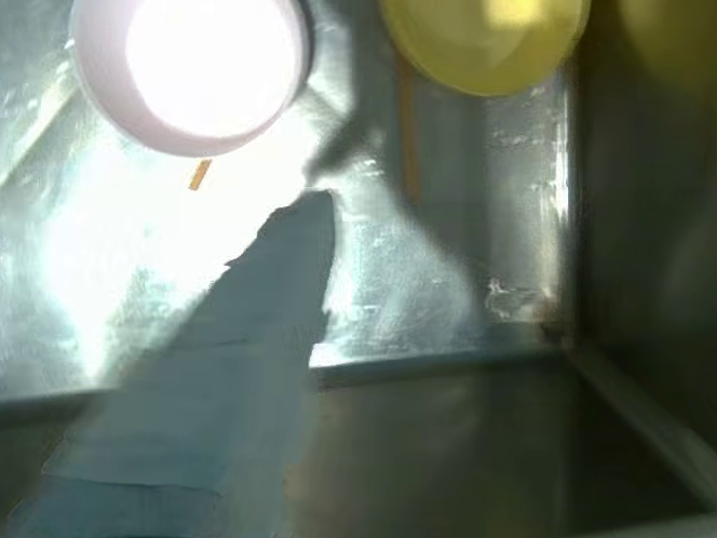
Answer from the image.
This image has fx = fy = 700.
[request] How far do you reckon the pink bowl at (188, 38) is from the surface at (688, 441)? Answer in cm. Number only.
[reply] 35.4
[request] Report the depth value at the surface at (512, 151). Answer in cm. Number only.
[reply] 45.3
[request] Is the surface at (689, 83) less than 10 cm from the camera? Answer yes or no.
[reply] No.
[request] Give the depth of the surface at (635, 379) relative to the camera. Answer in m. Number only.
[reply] 0.390
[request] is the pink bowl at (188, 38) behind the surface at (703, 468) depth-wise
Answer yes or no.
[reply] Yes.
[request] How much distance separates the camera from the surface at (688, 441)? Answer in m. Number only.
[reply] 0.331
